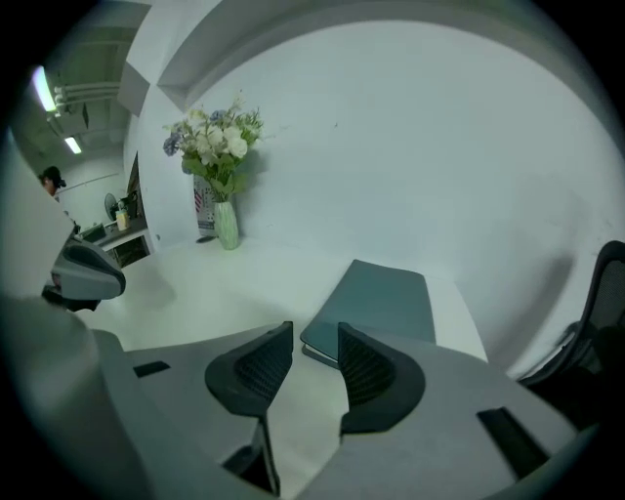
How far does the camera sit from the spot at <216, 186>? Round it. 28 centimetres
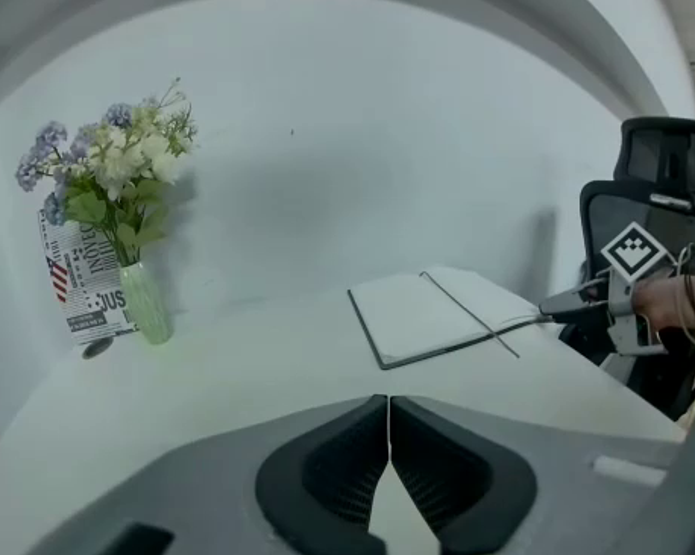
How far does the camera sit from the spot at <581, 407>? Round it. 13 centimetres
